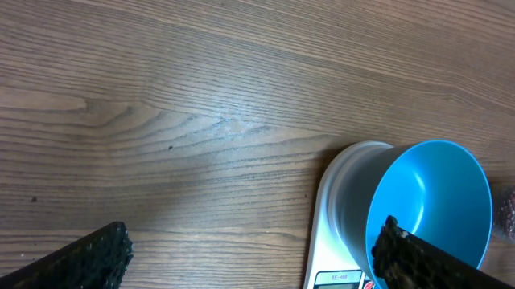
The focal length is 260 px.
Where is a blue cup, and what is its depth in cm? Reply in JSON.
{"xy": [421, 183], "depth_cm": 31.9}
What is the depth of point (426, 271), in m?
0.07
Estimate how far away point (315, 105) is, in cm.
32.1
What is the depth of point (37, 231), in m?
0.23
